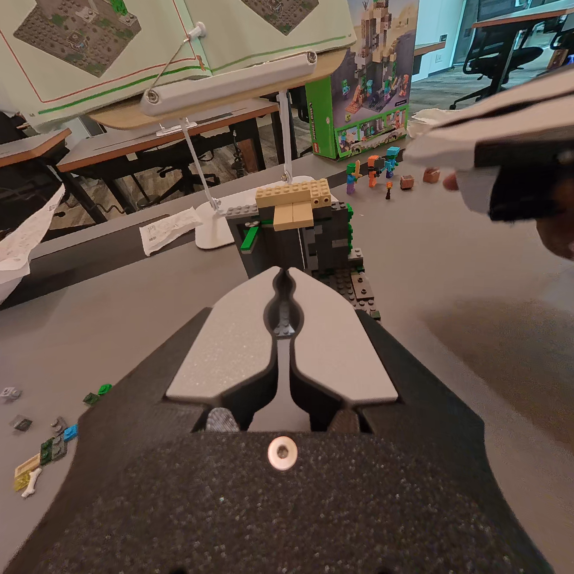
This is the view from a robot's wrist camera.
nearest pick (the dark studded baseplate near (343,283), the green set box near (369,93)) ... the dark studded baseplate
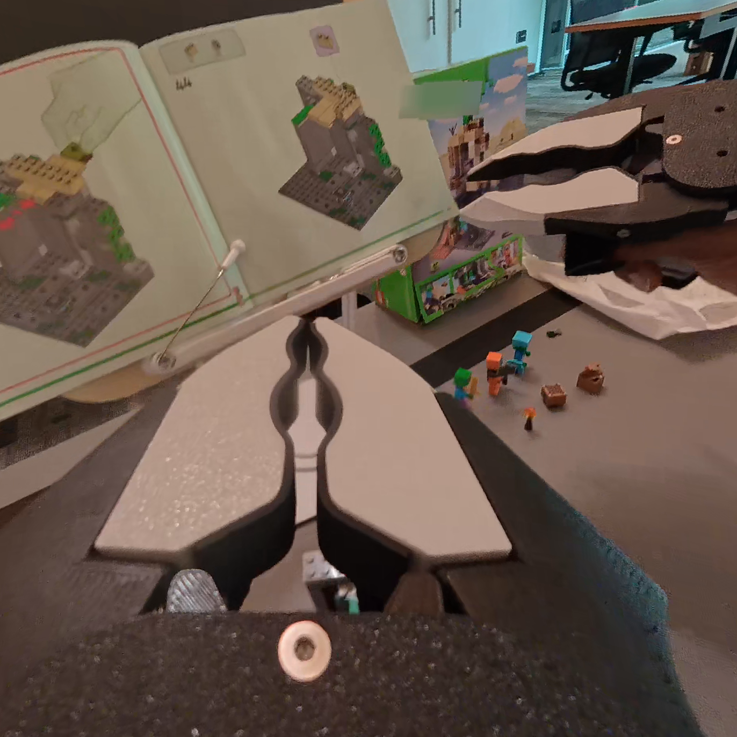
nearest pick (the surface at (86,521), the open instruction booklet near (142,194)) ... the surface at (86,521)
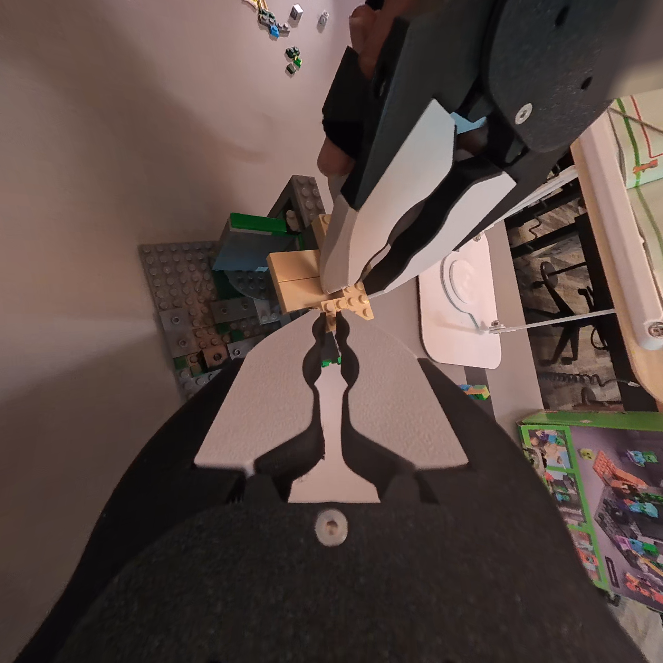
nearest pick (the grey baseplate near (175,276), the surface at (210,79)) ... the grey baseplate near (175,276)
